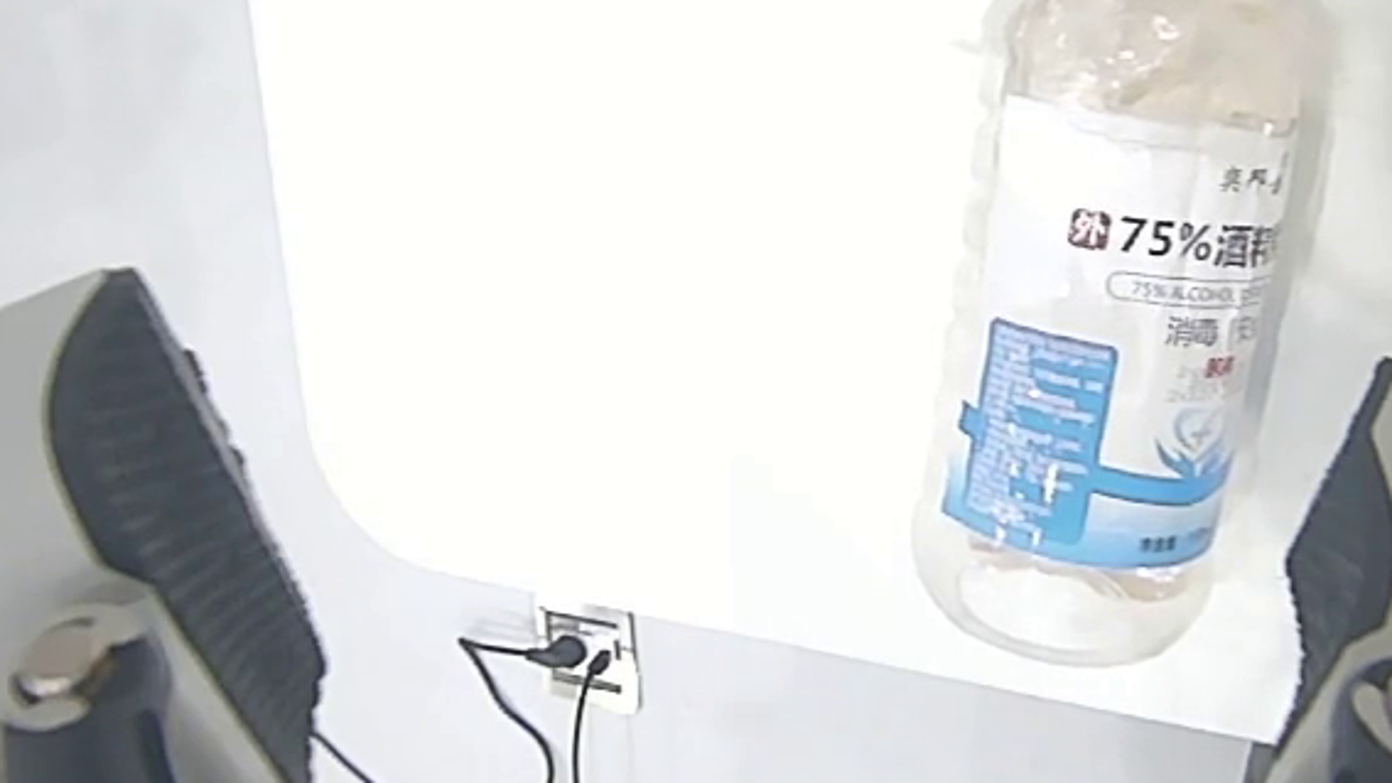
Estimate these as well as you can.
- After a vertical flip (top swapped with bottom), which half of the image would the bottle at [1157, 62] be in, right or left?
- Right
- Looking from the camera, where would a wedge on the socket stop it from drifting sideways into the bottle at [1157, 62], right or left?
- Right
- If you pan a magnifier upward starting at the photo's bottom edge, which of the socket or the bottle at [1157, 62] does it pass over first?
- The socket
